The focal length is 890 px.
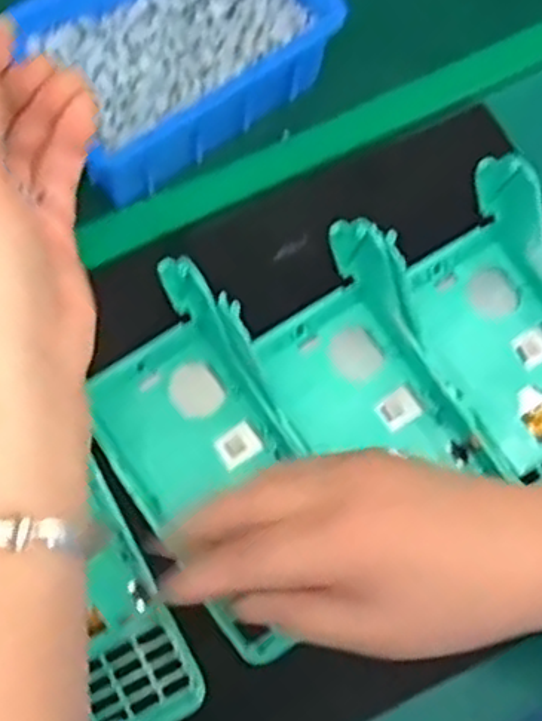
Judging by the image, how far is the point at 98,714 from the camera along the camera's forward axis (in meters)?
0.383

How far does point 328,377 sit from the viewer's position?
43.9cm

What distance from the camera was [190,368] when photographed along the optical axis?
1.425 feet

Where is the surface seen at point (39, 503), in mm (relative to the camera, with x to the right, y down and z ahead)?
(-70, 44, 262)

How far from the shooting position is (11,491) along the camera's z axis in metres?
0.257

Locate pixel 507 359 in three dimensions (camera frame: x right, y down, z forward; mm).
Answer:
(116, 1, 451)

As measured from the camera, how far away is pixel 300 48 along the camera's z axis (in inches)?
17.53

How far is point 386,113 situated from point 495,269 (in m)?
0.108

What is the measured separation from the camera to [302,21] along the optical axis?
454 millimetres

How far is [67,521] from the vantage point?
270mm

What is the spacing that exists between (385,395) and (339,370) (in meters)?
0.026

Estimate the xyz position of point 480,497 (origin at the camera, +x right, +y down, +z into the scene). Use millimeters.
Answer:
(74, 50, 320)

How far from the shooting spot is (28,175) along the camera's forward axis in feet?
1.071

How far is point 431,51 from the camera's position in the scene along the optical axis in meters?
0.604
